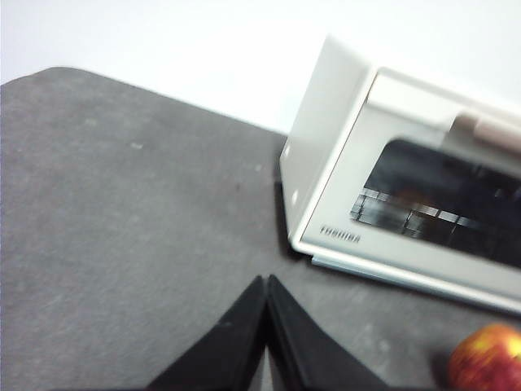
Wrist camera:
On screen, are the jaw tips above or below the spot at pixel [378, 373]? In the photo, the jaw tips are above the spot at pixel [378, 373].
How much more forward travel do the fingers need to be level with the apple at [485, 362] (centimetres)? About 10.9 centimetres, forward only.
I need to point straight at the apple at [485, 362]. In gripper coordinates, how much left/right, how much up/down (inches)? The alignment correction needed for the apple at [485, 362] in the gripper's own frame is 6.3 inches to the right and 5.5 inches down.
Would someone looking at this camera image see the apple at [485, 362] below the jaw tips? Yes.
